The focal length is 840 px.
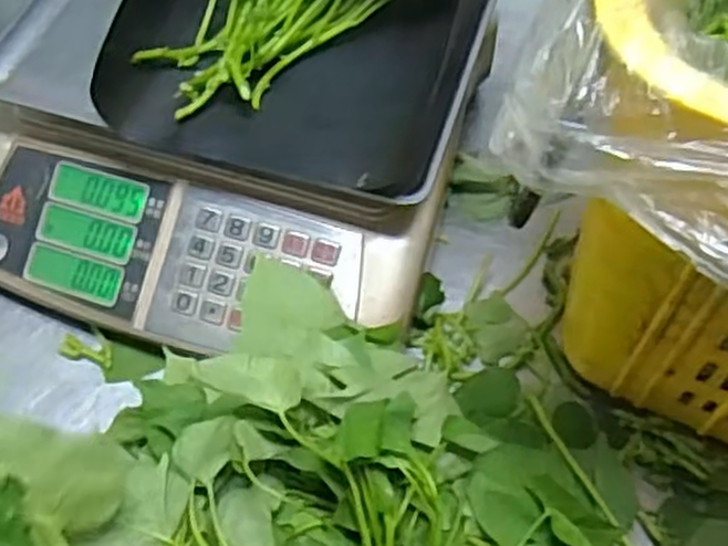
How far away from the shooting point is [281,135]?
0.55 meters

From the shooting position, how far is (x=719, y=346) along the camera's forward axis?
1.510ft

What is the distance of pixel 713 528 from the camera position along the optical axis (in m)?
0.52

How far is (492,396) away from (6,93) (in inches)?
15.62

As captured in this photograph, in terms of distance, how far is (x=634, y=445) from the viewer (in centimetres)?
54.5

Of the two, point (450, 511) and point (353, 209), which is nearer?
point (450, 511)

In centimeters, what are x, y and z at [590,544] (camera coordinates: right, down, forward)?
(12.4, 14.9, 48.8)

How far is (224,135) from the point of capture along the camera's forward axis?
1.779 feet

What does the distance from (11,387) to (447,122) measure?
0.35 meters

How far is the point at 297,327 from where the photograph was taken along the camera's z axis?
1.688ft

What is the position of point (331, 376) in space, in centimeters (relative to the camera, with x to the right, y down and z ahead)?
(-2.0, 5.9, 48.8)

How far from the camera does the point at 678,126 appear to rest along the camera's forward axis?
0.32 meters

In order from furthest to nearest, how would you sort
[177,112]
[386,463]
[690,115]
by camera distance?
[177,112], [386,463], [690,115]

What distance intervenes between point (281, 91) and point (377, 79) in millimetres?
67

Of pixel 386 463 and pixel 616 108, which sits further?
pixel 386 463

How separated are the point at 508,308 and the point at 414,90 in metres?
0.17

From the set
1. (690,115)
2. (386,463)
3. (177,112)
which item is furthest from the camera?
(177,112)

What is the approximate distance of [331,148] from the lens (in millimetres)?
540

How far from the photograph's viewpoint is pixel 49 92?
23.34 inches

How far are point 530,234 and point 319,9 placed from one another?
0.23 metres

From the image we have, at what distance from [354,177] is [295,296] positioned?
0.273 feet

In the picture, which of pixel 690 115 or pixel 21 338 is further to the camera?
pixel 21 338

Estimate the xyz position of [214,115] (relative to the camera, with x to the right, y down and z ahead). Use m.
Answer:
(-0.101, -0.106, 0.548)
